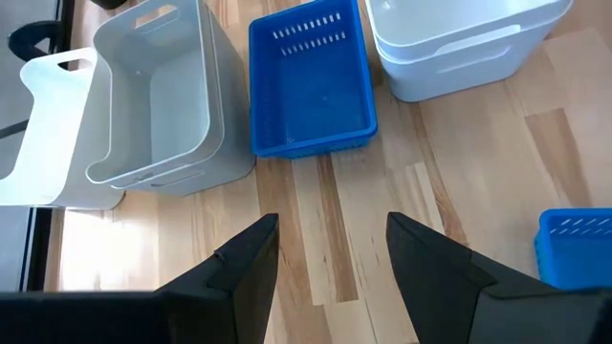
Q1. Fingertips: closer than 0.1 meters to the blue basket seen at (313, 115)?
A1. no

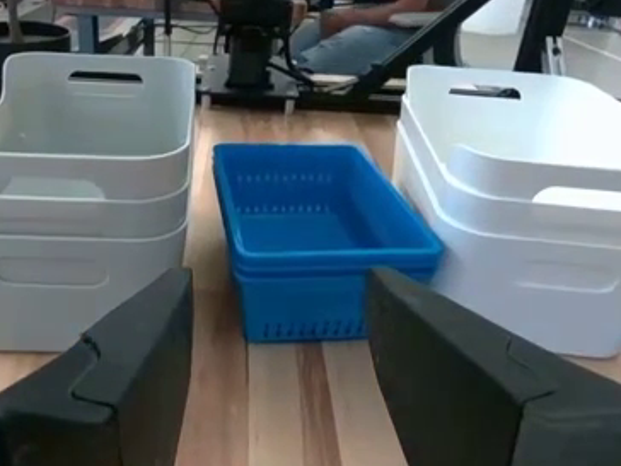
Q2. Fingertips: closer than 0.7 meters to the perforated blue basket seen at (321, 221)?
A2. yes

